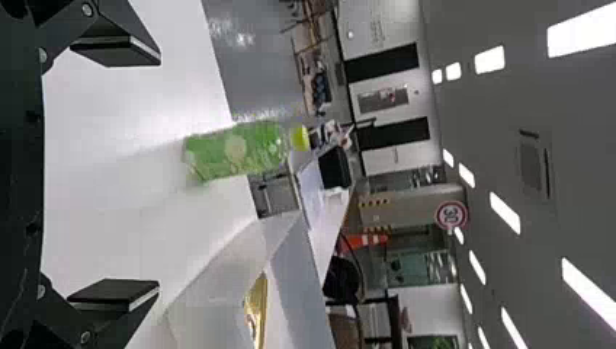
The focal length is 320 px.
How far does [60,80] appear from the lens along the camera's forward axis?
25.3 centimetres

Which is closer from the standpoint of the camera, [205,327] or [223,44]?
[205,327]

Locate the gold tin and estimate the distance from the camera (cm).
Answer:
[256,310], 47.5 cm

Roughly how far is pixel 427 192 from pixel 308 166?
6.79 metres

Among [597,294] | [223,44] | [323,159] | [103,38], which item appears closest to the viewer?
[103,38]

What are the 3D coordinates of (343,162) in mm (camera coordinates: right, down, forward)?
(172, -55, 1545)

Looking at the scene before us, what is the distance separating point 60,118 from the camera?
248mm

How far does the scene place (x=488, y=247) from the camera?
5829mm

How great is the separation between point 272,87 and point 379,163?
599.5 cm

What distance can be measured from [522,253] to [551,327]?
0.96 meters

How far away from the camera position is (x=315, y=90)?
515.0cm

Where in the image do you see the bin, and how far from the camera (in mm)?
(209, 290), 334 mm

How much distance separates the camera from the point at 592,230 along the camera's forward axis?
2876 mm

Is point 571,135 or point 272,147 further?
point 571,135

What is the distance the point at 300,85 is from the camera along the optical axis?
464.9cm

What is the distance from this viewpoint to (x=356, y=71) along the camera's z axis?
8.40m

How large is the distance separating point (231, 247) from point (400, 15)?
8.65 m

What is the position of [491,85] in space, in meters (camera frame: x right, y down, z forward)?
(2.735, -1.318, 4.654)

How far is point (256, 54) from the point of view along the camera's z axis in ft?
10.62
